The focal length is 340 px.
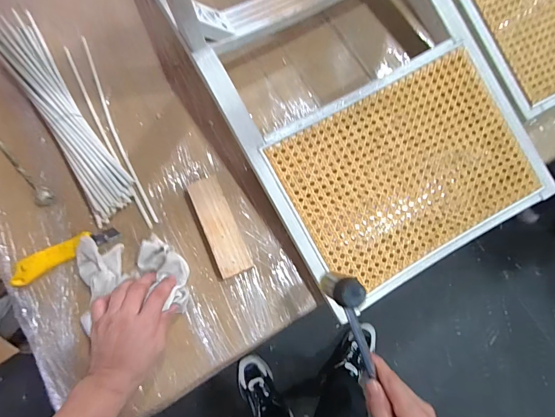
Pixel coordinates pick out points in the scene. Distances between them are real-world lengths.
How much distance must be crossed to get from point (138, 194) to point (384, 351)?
101.5 centimetres

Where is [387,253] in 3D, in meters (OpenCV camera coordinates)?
(0.174, 0.072, 0.541)

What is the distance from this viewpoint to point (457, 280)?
49.32 inches

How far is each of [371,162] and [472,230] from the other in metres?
0.201

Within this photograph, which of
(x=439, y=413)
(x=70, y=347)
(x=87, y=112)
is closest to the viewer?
(x=70, y=347)

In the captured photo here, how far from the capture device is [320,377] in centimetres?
121.6

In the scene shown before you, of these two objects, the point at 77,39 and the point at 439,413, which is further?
the point at 439,413

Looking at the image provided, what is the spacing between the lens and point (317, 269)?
518 mm

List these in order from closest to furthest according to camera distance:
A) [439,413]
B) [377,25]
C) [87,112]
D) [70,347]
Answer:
[70,347], [87,112], [377,25], [439,413]

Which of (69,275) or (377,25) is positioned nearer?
(69,275)

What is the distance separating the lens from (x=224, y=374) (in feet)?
4.081

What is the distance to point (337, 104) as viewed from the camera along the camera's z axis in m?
0.553

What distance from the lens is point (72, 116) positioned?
58.0cm

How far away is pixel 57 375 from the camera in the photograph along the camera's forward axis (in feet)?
1.697

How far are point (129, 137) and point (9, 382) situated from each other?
49.12 inches

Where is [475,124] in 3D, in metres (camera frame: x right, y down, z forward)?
(0.327, -0.139, 0.562)

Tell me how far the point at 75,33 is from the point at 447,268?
130.8 cm

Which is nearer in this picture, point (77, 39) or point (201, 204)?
point (201, 204)

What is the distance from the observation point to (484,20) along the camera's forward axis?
0.586 metres

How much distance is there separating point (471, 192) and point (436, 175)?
6.8 centimetres

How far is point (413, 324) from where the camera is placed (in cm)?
124.0

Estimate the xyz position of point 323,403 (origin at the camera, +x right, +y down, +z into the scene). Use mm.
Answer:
(120, 506, 882)

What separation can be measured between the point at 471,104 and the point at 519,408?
1.165m
